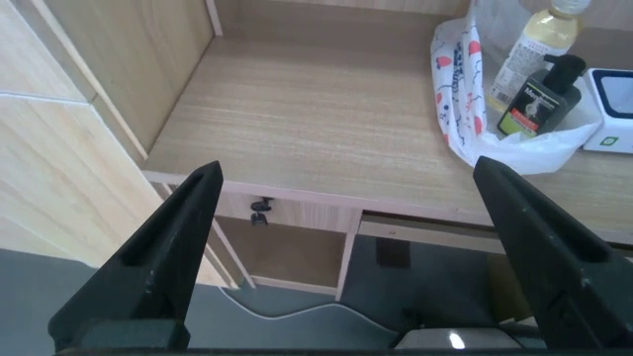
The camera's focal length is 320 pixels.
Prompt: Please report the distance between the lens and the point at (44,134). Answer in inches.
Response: Roughly 17.5 inches

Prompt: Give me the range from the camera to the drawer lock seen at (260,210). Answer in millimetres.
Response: Roughly 495 millimetres

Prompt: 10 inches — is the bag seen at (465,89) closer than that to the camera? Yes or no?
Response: No

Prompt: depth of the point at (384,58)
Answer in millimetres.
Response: Roughly 606 millimetres

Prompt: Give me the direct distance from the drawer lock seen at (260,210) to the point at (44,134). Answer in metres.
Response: Roughly 0.317 metres

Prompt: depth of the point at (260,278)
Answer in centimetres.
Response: Roughly 99.2 centimetres

